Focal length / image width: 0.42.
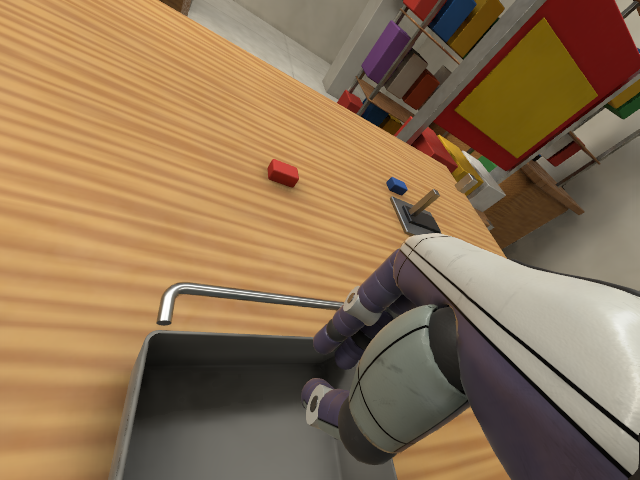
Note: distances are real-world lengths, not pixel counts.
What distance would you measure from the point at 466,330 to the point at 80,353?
293 millimetres

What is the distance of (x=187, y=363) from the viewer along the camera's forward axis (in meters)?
0.262

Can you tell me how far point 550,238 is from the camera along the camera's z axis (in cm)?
258.2

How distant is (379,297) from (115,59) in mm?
592

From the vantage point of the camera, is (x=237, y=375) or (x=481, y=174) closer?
(x=237, y=375)

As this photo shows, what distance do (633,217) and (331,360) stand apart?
3.022m

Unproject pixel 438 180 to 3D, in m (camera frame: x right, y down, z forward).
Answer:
(0.448, -0.225, 1.074)

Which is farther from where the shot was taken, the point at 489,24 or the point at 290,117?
the point at 489,24

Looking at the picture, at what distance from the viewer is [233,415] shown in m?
0.262

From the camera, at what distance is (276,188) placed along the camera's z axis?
50.3 cm

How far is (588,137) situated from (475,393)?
3.511 m

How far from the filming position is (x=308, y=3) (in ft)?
12.974

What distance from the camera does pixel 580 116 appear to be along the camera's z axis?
1.618 m

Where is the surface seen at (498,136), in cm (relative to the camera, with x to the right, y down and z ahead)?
(102.5, -59.4, 163.1)

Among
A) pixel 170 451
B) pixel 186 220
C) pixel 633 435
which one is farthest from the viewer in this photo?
pixel 186 220

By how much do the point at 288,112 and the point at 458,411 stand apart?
74.1cm

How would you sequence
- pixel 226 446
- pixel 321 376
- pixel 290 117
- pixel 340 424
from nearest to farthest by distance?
pixel 340 424
pixel 226 446
pixel 321 376
pixel 290 117

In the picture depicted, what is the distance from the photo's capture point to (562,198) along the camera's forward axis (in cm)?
213.6

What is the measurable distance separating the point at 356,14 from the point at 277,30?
1.177 meters

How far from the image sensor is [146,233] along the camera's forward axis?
0.323 metres

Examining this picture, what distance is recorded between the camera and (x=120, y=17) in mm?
550

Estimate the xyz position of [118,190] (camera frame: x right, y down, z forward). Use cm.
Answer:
(-23.8, -5.8, 33.5)
